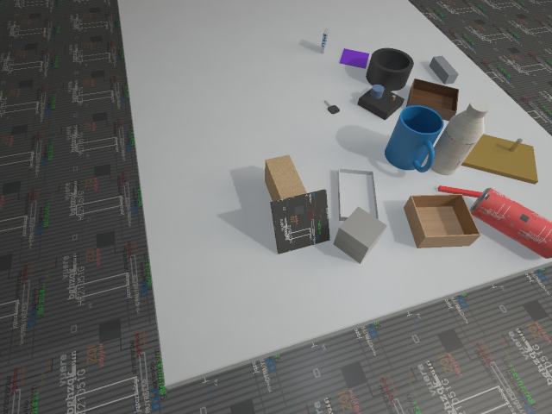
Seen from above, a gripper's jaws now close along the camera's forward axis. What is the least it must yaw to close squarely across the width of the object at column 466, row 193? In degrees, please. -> approximately 10°
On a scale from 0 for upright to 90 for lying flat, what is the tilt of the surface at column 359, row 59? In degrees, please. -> approximately 90°
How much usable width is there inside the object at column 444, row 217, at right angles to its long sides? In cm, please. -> approximately 7.6 centimetres
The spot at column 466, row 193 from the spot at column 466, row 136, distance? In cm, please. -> approximately 10.7 centimetres
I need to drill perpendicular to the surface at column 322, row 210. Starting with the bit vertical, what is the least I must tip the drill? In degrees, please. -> approximately 58°
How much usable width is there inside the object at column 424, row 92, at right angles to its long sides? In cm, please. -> approximately 7.9 centimetres
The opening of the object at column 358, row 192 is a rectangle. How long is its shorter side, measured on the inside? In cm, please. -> approximately 6.1 centimetres
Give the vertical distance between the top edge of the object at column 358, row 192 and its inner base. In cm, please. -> approximately 1.0 centimetres
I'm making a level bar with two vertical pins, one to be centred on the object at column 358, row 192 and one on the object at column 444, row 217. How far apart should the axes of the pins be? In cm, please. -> approximately 13.9 centimetres
